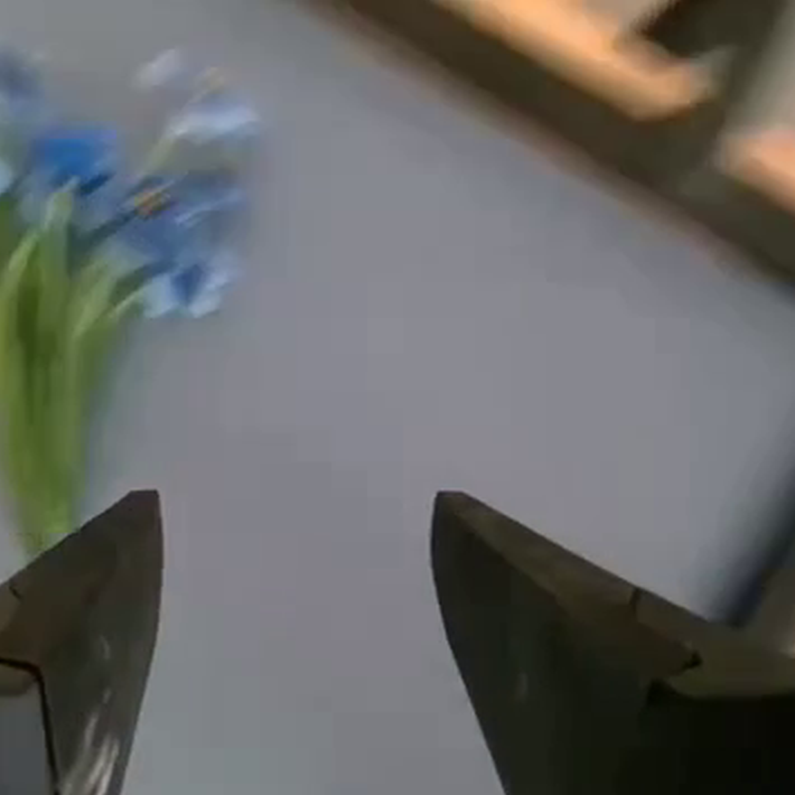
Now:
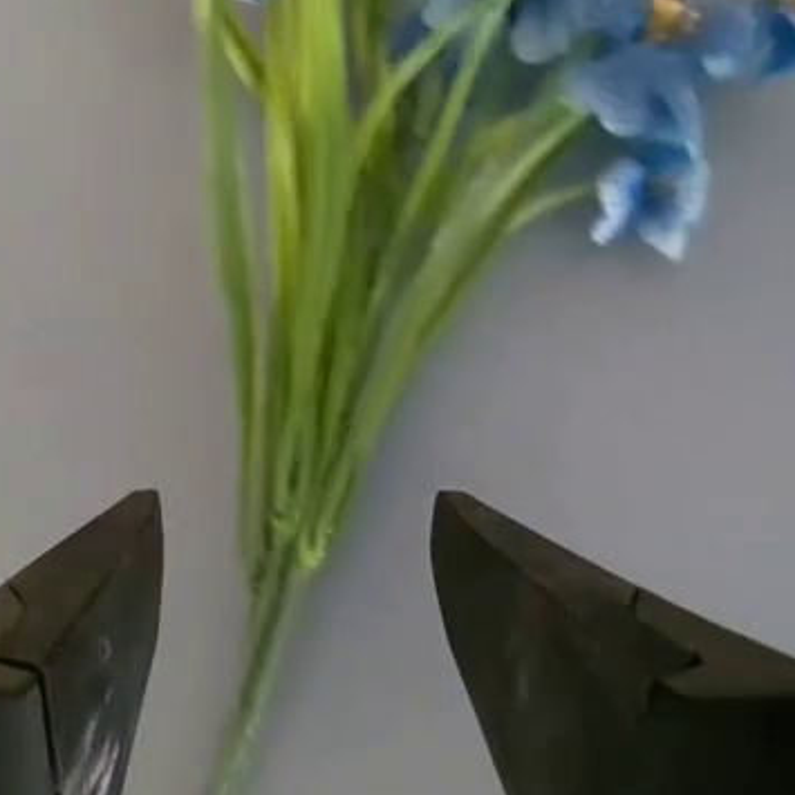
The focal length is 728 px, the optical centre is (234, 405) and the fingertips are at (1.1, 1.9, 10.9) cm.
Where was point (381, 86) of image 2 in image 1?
[6, 267]
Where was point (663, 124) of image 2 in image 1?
[170, 252]
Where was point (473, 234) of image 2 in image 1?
[87, 333]
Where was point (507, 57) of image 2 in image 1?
[73, 237]
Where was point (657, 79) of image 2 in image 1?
[154, 234]
